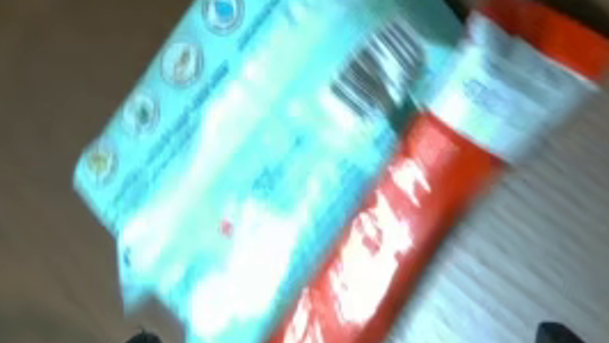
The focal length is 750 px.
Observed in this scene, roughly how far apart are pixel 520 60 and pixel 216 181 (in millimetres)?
83

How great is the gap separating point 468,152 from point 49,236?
161 mm

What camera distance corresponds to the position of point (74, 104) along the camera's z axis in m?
0.251

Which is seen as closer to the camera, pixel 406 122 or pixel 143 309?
pixel 406 122

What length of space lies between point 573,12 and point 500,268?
6.6 cm

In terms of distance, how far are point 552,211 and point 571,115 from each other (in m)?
0.024

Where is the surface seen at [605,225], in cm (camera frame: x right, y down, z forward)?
(7.2, 1.3, 17.5)

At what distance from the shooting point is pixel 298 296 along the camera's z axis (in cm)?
19.5

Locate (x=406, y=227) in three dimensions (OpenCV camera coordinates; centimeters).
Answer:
(2.4, 1.3, 17.7)

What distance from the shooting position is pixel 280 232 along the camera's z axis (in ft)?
0.625

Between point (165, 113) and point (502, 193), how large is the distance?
92 millimetres

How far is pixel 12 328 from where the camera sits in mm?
279

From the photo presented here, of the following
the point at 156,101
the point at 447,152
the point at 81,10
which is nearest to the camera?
the point at 447,152

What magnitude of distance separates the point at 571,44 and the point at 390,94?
0.139ft

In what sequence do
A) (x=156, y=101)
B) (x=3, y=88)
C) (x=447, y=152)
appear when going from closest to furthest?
(x=447, y=152) < (x=156, y=101) < (x=3, y=88)

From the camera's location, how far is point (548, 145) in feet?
0.586

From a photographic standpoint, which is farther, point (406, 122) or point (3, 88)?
point (3, 88)

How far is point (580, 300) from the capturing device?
7.10 inches

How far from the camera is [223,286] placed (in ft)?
0.659

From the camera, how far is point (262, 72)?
0.613 feet

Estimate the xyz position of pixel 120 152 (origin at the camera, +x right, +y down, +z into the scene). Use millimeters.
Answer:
(-51, -6, 211)

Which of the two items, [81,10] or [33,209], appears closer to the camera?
[81,10]

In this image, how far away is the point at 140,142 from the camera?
0.207 meters
